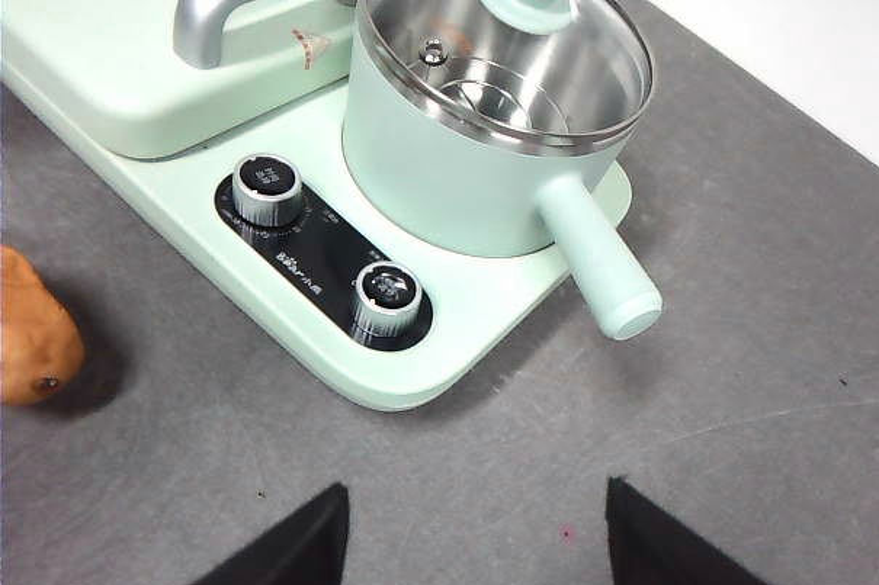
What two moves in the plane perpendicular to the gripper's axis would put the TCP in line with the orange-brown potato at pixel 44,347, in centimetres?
left: 18.9, then down: 3.2

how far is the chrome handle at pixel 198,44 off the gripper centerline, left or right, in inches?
left: 5.4

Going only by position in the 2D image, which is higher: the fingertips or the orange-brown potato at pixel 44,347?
the orange-brown potato at pixel 44,347

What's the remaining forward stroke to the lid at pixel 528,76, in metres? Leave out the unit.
0.299

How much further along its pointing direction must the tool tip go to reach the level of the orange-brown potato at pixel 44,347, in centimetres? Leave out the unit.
16.3

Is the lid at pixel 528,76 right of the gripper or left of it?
right

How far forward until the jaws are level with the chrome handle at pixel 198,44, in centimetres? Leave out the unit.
25.3

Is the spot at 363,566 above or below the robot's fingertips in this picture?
below

